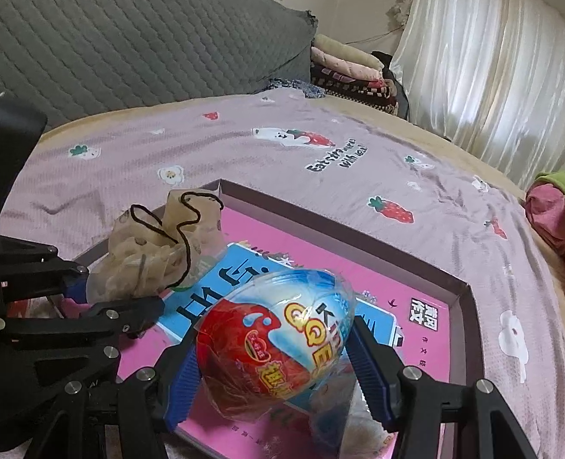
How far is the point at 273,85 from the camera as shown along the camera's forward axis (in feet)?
3.92

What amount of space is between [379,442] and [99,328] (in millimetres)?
137

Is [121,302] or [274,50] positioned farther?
[274,50]

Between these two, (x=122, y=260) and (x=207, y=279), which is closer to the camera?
(x=122, y=260)

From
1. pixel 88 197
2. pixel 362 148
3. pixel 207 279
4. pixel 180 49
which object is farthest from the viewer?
pixel 180 49

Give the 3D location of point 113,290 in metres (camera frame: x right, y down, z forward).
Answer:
(-0.093, 0.032, 0.121)

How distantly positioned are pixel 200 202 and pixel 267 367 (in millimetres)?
110

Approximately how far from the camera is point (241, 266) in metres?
0.23

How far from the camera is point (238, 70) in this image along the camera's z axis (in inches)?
39.29

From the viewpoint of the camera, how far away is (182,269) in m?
0.14

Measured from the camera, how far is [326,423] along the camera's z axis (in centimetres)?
9.6

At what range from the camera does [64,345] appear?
0.246 feet

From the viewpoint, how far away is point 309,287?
0.323ft

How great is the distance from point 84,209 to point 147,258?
208 mm

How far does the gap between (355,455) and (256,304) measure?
0.08m

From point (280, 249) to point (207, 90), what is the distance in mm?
897

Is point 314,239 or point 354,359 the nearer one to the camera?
point 354,359

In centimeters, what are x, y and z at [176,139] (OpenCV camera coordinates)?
(-19.3, -16.9, 43.8)

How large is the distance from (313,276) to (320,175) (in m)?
0.34

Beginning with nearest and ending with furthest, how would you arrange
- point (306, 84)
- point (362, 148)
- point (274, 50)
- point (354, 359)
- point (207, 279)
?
point (354, 359)
point (207, 279)
point (362, 148)
point (274, 50)
point (306, 84)

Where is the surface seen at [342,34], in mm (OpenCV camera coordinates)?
(594, -1984, 2079)

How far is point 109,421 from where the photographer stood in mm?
49

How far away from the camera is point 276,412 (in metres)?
0.13
